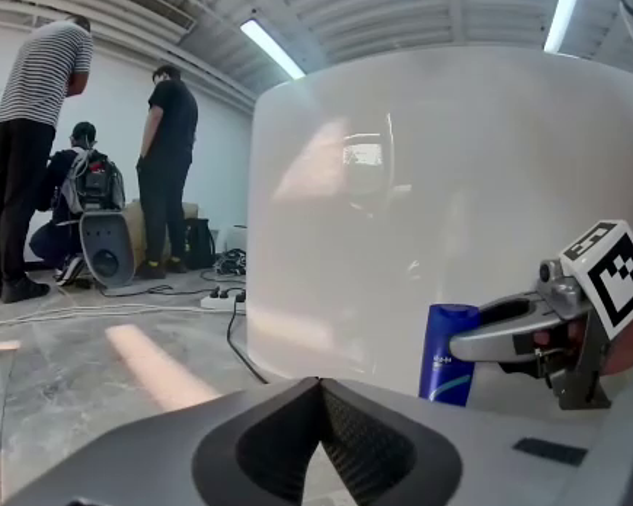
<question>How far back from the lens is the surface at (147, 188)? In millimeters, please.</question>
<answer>roughly 1303 mm</answer>
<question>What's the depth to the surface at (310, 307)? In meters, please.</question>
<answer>roughly 0.34 m</answer>
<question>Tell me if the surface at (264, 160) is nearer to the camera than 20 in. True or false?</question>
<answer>true</answer>
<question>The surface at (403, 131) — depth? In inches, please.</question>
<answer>roughly 11 in</answer>
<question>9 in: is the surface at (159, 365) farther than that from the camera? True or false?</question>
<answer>true</answer>
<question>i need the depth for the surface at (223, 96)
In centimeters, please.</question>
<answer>roughly 287 cm</answer>
